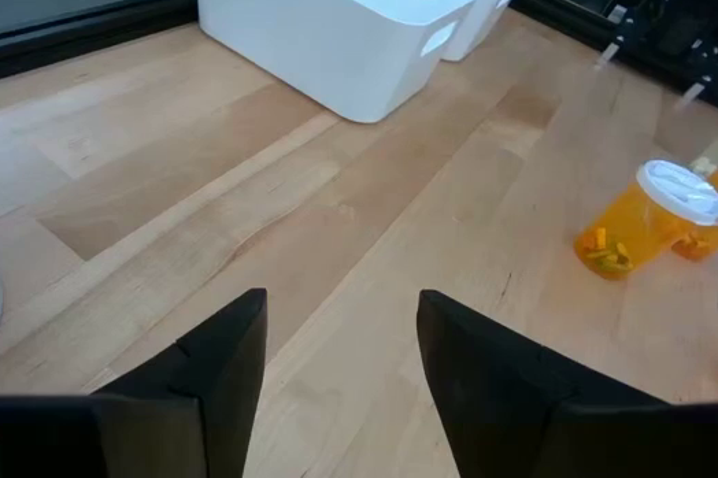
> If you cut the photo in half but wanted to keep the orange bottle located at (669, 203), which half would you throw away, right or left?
Left
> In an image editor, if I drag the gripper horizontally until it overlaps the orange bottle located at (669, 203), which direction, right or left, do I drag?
Right
